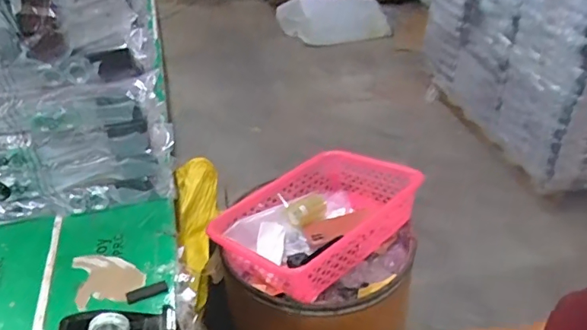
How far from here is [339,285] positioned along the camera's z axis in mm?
864

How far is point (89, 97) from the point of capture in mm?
607

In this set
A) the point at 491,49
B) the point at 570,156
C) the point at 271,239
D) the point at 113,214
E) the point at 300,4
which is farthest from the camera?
the point at 300,4

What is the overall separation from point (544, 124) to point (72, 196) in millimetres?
1206

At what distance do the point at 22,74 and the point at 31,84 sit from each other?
0.015 meters

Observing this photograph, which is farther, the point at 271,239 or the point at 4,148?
the point at 271,239

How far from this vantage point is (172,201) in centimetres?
72.5

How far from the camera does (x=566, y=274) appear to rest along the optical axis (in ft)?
4.554

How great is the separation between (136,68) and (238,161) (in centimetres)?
115.0

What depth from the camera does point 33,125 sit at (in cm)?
61.5

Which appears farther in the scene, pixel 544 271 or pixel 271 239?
pixel 544 271

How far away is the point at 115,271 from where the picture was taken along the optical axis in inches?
24.14

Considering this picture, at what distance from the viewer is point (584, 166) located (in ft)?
4.498

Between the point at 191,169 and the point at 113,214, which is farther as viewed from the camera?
the point at 191,169

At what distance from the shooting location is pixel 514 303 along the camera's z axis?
128.6 cm

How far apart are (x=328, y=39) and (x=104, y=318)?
210.0 cm

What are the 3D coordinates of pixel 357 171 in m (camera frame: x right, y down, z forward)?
(0.127, 0.013, 0.988)

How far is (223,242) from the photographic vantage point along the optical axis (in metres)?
0.841

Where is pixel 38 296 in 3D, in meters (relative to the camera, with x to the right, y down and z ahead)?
(-0.297, 0.154, 0.582)

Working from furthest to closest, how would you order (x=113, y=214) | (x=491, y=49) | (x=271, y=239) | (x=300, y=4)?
(x=300, y=4)
(x=491, y=49)
(x=271, y=239)
(x=113, y=214)

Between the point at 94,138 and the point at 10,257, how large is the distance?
0.183 meters

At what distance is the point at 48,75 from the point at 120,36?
0.101 metres

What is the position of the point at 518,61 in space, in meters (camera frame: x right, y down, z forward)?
(0.675, -0.312, 1.499)
